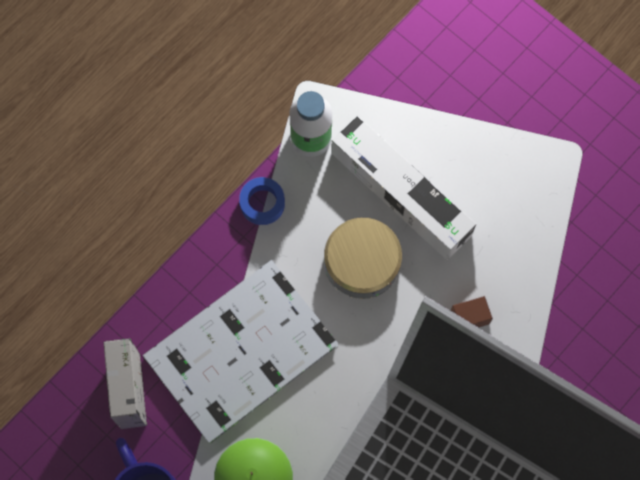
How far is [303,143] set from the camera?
151.2cm

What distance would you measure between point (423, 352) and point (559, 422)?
0.152 m

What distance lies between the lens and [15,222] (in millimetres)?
2439

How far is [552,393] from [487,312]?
0.185 meters

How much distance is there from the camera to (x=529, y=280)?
4.950ft

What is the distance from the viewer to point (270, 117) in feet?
8.196

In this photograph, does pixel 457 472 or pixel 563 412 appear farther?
pixel 457 472

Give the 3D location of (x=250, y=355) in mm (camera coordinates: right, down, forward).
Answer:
(-75, 125, 1472)

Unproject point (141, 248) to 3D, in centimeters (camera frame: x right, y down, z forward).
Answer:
(-31.7, 1.5, 242.6)

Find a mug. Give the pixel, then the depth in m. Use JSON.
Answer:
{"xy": [139, 469], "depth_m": 1.396}

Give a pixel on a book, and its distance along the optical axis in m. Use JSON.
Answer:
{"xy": [240, 351], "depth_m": 1.473}

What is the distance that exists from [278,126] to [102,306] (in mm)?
456

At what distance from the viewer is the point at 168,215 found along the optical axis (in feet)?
8.019

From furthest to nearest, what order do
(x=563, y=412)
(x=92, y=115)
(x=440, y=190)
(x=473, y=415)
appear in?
(x=92, y=115), (x=440, y=190), (x=473, y=415), (x=563, y=412)

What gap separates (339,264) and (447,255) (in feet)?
0.397

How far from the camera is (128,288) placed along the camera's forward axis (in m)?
2.406

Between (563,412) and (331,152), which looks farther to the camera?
(331,152)

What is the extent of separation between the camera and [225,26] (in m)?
2.550

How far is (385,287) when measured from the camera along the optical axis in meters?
1.481
